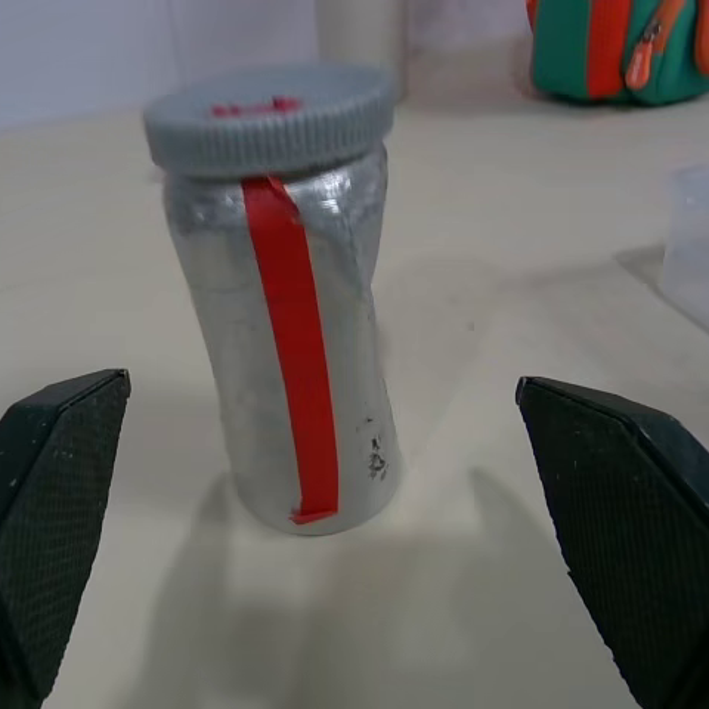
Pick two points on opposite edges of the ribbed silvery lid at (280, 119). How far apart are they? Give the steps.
Actual size ~ 4.7 cm
Edges: (146, 133), (392, 108)
Size in the image = sqrt((392 - 146)**2 + (133 - 108)**2) = 247 px
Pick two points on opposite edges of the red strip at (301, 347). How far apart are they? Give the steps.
Actual size ~ 1.0 cm
Edges: (277, 351), (324, 344)
Size in the image = sqrt((324 - 277)**2 + (351 - 344)**2) = 48 px
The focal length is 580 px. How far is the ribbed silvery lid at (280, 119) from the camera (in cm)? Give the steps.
Depth = focal length * actual size / size in the image = 580 * 4.7 / 247 = 11.0 cm
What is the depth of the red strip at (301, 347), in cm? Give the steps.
Depth = focal length * actual size / size in the image = 580 * 1.0 / 48 = 12.1 cm
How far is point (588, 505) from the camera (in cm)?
8.0
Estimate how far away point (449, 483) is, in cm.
16.6
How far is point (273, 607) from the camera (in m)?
0.143
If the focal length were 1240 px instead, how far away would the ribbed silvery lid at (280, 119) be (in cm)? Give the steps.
Depth = focal length * actual size / size in the image = 1240 * 4.7 / 247 = 23.6 cm
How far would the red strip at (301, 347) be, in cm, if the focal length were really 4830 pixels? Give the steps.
Depth = focal length * actual size / size in the image = 4830 * 1.0 / 48 = 100.6 cm
